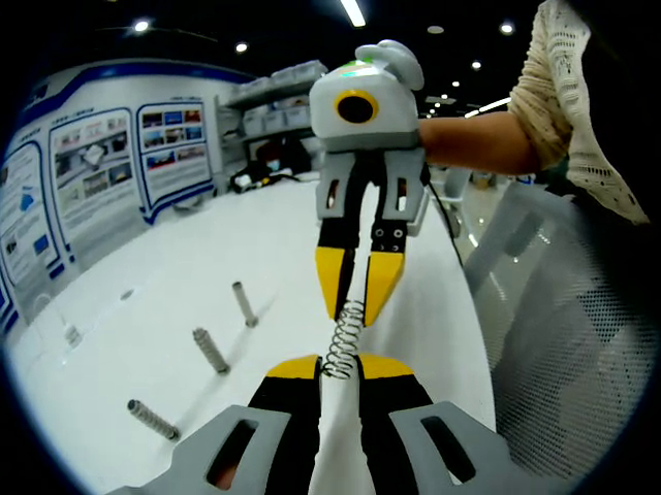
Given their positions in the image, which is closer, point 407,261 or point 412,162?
point 412,162

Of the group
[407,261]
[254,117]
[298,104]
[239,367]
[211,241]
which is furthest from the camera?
[298,104]

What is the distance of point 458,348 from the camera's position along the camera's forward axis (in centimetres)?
17.8

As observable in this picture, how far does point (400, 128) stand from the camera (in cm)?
12.4

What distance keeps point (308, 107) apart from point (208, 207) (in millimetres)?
1869

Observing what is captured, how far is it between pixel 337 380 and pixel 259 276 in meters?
0.216

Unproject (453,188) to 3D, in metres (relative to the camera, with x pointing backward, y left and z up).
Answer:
(-1.049, -0.666, 0.358)

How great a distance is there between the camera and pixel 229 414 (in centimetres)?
4.9

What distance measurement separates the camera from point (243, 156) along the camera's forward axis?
278.8 centimetres

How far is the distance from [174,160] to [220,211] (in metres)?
1.727

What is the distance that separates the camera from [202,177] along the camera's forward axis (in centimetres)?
215.4

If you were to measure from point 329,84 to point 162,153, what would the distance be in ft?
7.967

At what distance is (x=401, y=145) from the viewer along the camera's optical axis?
141 millimetres

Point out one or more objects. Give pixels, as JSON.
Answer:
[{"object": "spring", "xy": [343, 335]}, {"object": "mesh chair", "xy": [557, 308]}]

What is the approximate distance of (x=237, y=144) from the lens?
2.627 metres

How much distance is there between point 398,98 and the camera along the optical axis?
107 mm

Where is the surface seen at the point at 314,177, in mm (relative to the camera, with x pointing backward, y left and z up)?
(-1339, 122, 478)

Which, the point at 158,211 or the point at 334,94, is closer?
the point at 334,94
